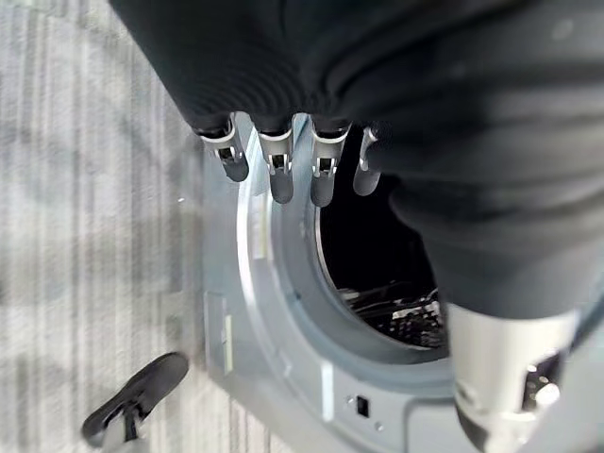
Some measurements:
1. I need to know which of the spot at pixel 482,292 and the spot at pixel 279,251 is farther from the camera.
the spot at pixel 279,251
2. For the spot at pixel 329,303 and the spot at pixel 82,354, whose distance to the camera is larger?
the spot at pixel 82,354
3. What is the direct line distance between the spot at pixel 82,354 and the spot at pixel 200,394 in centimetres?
21.8 cm
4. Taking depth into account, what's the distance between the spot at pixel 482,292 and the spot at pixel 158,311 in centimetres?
57.1 cm
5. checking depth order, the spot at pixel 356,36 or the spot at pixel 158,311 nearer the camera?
the spot at pixel 356,36
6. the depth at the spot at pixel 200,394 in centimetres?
57.6 cm
